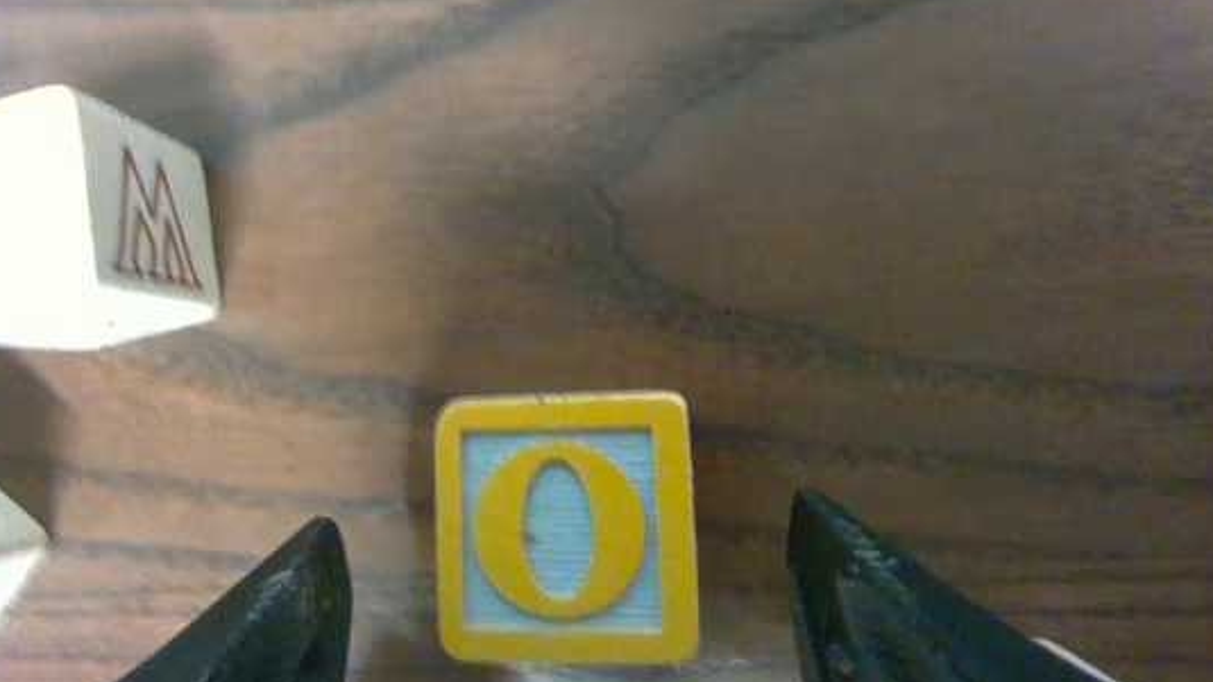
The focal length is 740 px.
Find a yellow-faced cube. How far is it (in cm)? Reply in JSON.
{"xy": [565, 479], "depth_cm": 8.3}
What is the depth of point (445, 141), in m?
0.12
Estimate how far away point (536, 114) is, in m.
0.12
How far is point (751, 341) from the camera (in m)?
0.11
